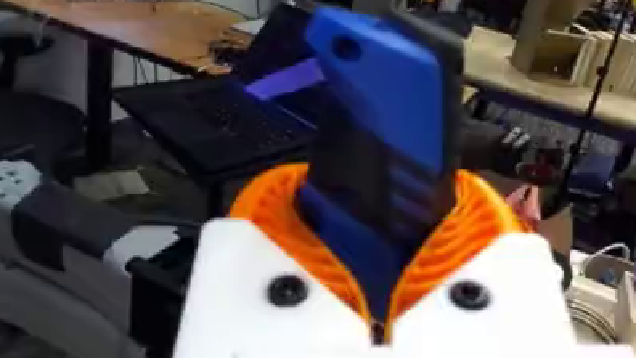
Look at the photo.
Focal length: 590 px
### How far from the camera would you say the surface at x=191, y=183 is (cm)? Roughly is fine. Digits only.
253

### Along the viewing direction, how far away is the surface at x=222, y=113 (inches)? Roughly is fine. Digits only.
42

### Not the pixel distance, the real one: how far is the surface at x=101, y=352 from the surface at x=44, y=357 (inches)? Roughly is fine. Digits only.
54

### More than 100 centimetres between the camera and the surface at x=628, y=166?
yes

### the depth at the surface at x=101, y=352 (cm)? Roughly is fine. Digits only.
44

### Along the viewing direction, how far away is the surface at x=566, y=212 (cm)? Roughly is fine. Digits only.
104

